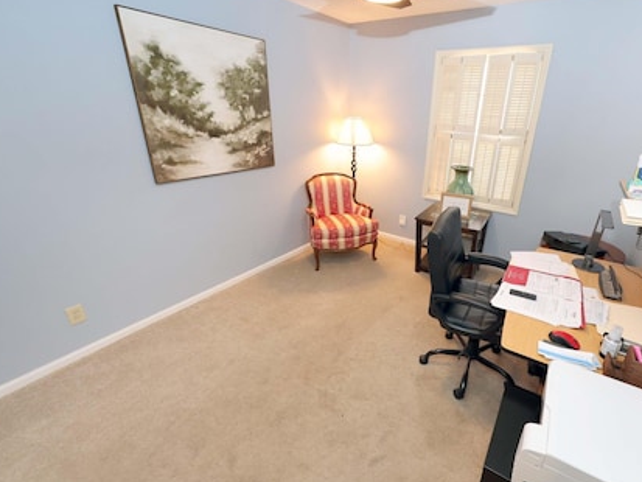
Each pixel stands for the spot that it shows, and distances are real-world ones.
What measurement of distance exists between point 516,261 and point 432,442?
1031mm

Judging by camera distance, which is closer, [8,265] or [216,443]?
[216,443]

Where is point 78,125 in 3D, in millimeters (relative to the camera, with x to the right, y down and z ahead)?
(-1310, -661, 2049)

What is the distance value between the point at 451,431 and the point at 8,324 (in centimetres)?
247

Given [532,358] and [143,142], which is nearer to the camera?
[532,358]

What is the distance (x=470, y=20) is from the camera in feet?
8.14

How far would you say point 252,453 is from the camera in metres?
1.59

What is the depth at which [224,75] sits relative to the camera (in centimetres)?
249

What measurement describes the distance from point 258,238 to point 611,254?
2.94 metres

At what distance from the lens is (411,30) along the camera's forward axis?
9.25ft

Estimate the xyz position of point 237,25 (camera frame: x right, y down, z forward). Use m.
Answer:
(-0.57, -1.63, 2.49)

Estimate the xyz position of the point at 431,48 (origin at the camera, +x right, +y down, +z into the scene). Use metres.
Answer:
(1.07, -1.80, 2.75)

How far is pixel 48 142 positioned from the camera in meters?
1.98

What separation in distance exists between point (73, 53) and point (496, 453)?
8.80 ft

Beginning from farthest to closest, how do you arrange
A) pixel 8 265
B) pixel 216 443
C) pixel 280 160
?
1. pixel 280 160
2. pixel 8 265
3. pixel 216 443

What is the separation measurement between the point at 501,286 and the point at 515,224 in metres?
1.75

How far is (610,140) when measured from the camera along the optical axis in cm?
205

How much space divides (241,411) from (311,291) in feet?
3.91

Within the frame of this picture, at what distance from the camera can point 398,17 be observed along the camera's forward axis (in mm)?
2865

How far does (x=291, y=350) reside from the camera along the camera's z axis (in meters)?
2.19

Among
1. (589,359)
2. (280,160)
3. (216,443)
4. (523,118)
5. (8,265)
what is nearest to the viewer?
(589,359)

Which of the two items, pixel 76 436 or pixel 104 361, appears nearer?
pixel 76 436

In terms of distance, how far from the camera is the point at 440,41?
2.68 meters
